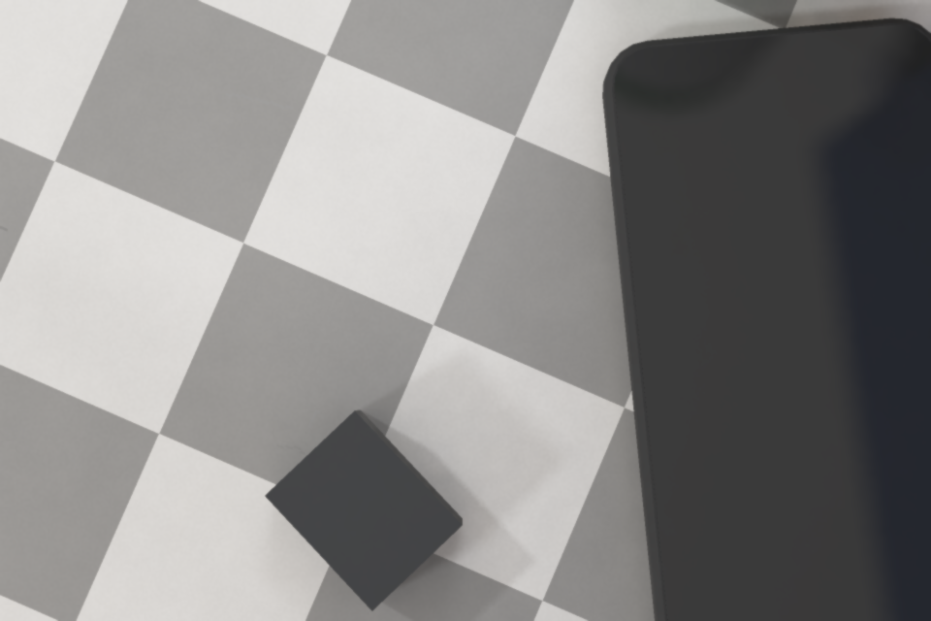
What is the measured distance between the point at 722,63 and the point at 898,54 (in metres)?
0.039

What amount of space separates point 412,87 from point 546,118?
31mm

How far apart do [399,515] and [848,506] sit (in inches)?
3.79

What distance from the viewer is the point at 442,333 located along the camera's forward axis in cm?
32.5

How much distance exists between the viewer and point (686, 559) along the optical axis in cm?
31.4

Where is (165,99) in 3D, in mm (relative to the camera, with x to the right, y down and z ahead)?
(-67, -47, 328)

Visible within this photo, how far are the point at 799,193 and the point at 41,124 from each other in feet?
0.551

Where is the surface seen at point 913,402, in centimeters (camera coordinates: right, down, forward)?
(9.6, 2.0, 31.6)

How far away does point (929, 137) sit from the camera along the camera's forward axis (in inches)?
12.58

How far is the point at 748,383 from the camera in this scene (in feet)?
1.038

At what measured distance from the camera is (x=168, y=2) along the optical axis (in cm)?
32.9

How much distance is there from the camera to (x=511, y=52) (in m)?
0.329

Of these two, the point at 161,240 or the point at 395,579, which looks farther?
the point at 161,240

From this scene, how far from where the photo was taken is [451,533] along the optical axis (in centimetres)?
30.5

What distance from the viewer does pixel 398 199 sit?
1.072 feet
